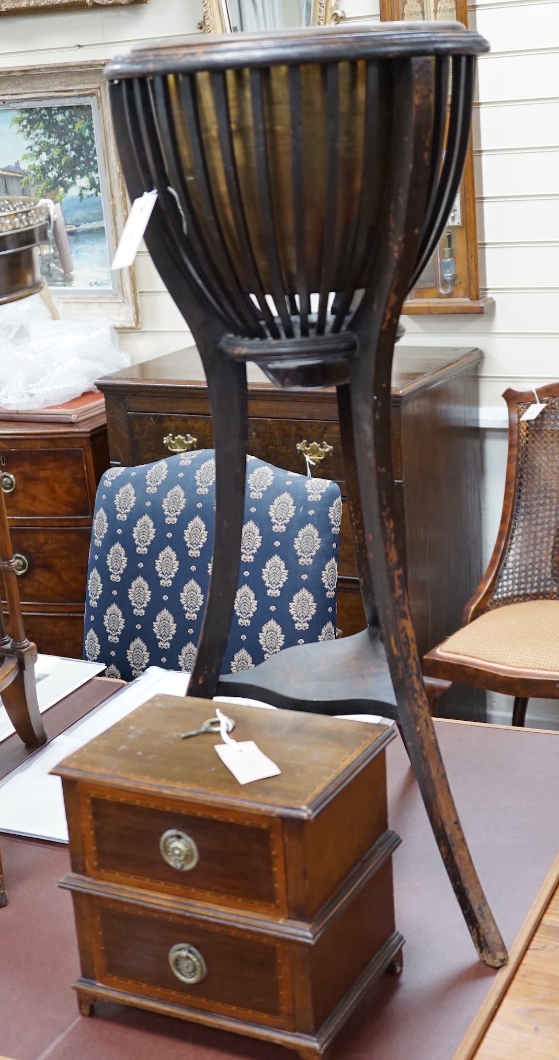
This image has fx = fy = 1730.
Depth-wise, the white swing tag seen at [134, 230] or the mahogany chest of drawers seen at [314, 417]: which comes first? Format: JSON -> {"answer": "white swing tag"}
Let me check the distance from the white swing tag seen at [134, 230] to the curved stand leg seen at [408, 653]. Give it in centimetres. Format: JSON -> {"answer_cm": 47.3}
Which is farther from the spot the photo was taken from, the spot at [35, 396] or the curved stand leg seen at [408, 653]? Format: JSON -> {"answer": "spot at [35, 396]"}
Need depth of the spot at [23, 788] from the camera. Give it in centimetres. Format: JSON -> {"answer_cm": 206.2}
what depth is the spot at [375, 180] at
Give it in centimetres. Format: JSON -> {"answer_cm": 153.9}
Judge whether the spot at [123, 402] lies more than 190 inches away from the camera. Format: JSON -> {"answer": false}
